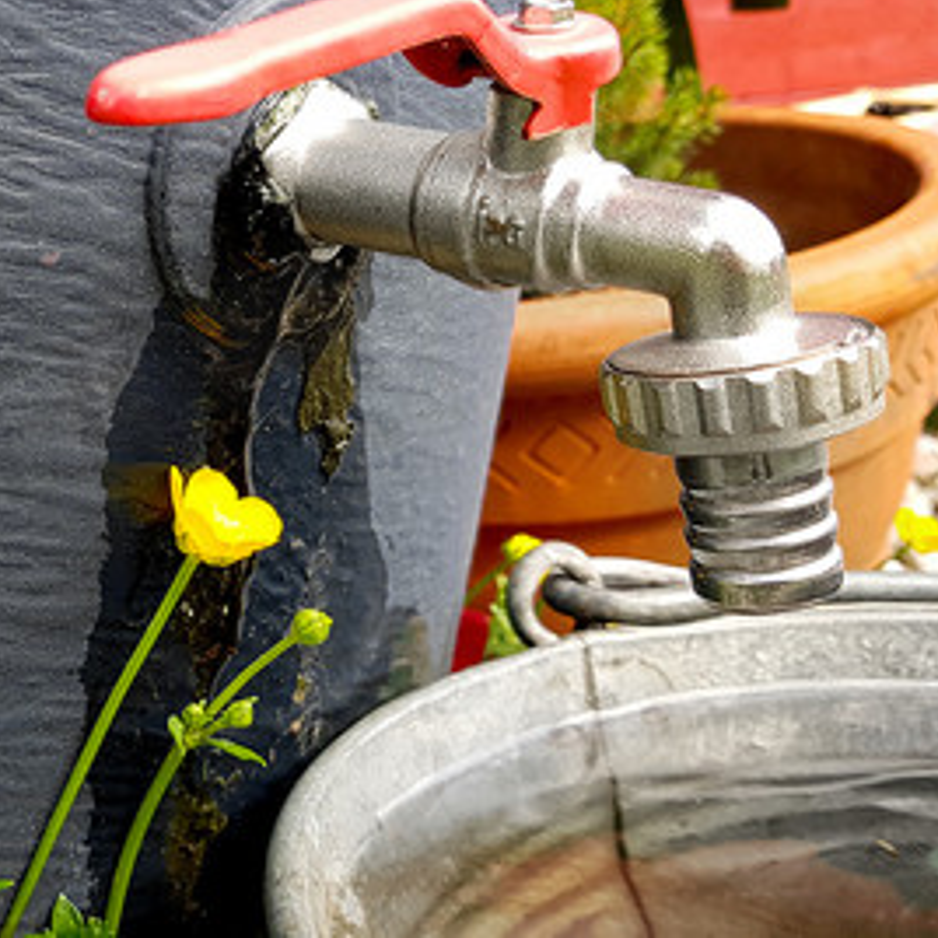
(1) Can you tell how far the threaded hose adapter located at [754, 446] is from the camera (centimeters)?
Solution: 39.6
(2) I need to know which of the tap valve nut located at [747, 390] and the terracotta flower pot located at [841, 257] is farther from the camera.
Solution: terracotta flower pot
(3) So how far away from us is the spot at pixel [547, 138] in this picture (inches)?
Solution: 16.3
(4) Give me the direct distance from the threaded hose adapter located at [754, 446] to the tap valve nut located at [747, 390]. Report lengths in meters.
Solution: 0.008
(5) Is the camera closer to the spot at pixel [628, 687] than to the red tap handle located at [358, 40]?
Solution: Nope.
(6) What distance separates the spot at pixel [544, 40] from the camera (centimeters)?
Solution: 41.4
